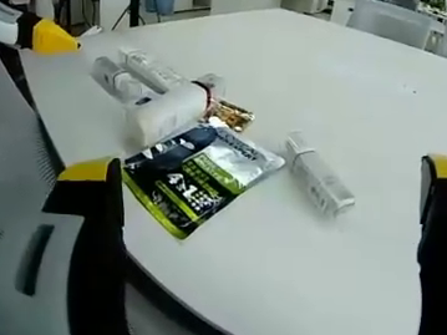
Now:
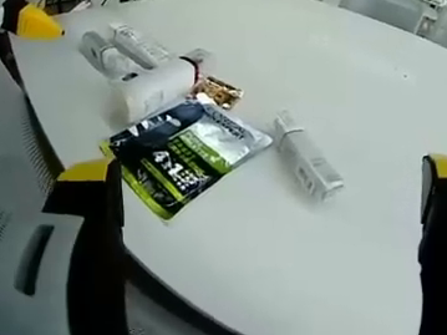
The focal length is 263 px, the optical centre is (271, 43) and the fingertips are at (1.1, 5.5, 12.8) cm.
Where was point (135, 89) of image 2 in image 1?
[148, 113]
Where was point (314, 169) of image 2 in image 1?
[326, 188]
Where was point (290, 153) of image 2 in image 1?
[303, 173]
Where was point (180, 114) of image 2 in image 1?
[193, 137]
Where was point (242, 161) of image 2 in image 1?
[255, 182]
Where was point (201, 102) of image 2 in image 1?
[213, 126]
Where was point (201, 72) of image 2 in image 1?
[213, 97]
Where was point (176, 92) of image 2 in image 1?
[189, 116]
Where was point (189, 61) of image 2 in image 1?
[201, 86]
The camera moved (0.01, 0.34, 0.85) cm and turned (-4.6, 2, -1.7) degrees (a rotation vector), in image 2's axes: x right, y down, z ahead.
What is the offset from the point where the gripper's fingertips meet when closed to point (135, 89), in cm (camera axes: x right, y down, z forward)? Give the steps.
In image 1: (148, 113)
Lens distortion: too large to triangulate
Estimated depth ≈ 26.3 cm
Right of the camera ≈ -15.3 cm
Down from the camera ≈ 5.1 cm
From the fingertips = (right, down, depth) - fingertips = (-15.3, 5.1, 26.3) - (1.1, 5.5, 12.8) = (-16.4, -0.4, 13.5) cm
Would closing now pinch that exact spot? no
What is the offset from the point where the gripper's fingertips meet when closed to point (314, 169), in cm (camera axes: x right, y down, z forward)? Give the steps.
In image 1: (326, 188)
Lens distortion: too large to triangulate
Estimated depth ≈ 22.3 cm
Right of the camera ≈ 4.0 cm
Down from the camera ≈ 11.8 cm
From the fingertips = (right, down, depth) - fingertips = (4.0, 11.8, 22.3) - (1.1, 5.5, 12.8) = (2.9, 6.3, 9.5) cm
Would closing now pinch that exact spot? no
